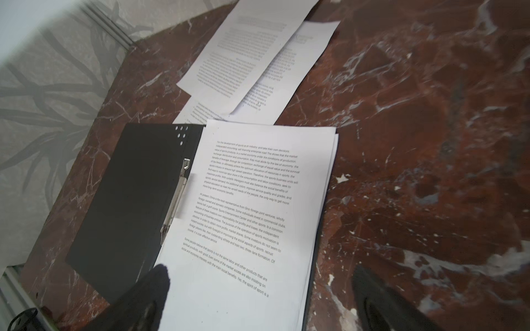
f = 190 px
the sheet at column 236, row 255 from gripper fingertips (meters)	0.152
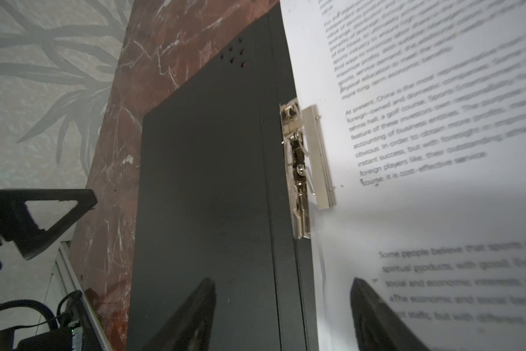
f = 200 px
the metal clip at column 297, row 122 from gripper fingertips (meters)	0.107
